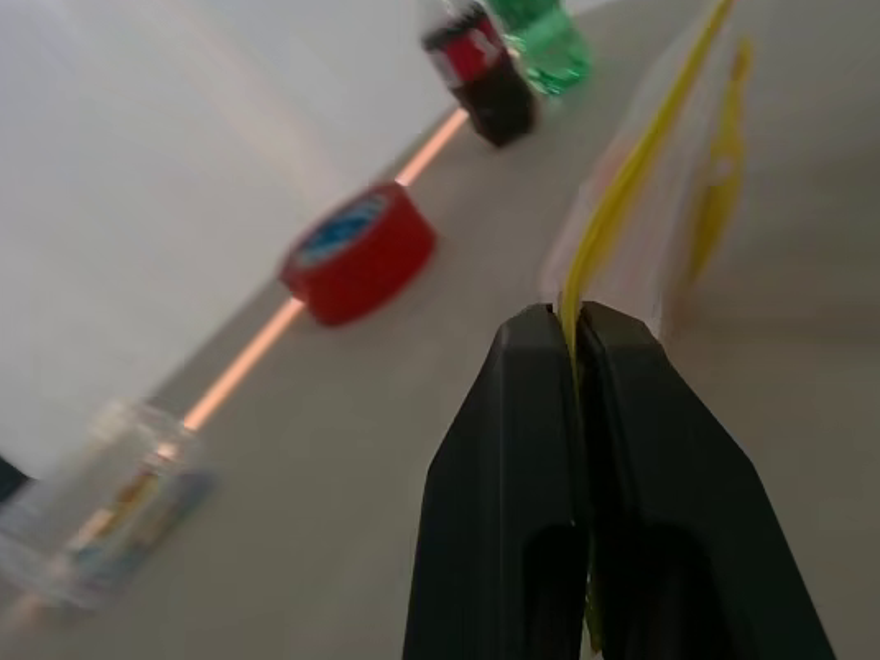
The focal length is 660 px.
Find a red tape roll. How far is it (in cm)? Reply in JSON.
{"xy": [365, 249], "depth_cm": 44.1}
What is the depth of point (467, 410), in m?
0.07
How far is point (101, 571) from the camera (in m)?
0.34
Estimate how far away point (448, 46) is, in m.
0.54
